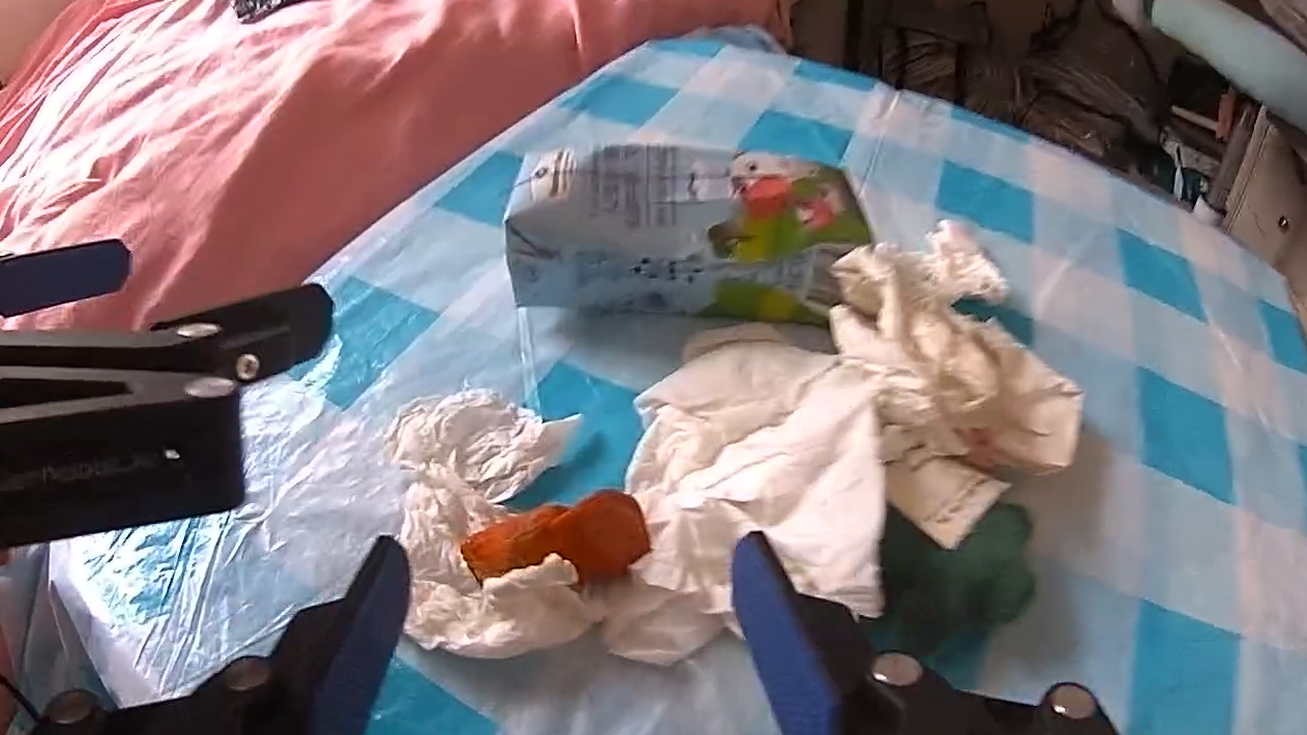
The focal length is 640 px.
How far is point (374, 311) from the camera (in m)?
0.25
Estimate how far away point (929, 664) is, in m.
0.14
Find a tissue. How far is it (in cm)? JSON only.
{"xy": [466, 452], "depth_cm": 19.5}
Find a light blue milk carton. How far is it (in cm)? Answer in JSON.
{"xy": [674, 235], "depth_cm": 20.4}
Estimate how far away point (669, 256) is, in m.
0.20
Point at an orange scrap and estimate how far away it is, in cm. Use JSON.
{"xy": [561, 539], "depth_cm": 15.5}
